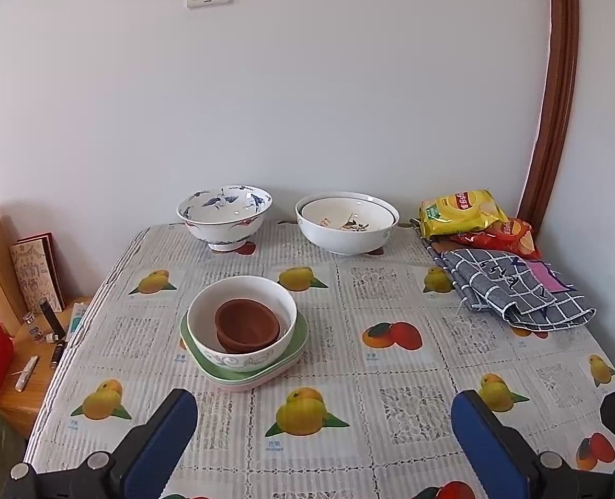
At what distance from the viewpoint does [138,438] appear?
0.234 ft

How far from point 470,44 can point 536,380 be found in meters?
0.687

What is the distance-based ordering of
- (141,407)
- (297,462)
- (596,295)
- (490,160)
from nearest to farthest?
(297,462)
(141,407)
(596,295)
(490,160)

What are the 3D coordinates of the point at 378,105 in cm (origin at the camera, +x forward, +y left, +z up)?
(62.6, -14.4, 31.1)

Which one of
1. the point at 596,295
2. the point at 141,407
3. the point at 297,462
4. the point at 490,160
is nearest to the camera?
the point at 297,462

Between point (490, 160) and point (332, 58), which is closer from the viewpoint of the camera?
point (332, 58)

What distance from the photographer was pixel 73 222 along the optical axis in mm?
662

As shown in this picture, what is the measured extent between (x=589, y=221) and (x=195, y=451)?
2.836 ft

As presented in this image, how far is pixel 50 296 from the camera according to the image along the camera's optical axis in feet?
2.174

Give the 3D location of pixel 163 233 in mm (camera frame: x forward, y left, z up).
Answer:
(656, 314, 43)

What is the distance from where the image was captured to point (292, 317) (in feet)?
1.146

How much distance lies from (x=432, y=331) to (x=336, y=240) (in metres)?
0.217

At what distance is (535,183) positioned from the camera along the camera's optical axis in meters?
0.684

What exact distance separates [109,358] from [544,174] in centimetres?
100.0

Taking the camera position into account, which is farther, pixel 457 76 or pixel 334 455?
pixel 457 76

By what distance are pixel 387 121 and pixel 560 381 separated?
0.589 meters

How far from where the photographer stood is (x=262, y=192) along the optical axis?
637 millimetres

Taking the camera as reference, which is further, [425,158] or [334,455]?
[425,158]

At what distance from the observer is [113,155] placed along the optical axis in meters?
0.613

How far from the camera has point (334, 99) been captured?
615mm

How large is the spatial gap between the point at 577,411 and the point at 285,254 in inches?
21.64

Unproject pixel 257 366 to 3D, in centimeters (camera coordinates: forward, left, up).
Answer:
(31.3, 5.3, -11.9)

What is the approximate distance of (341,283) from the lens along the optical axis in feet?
1.687
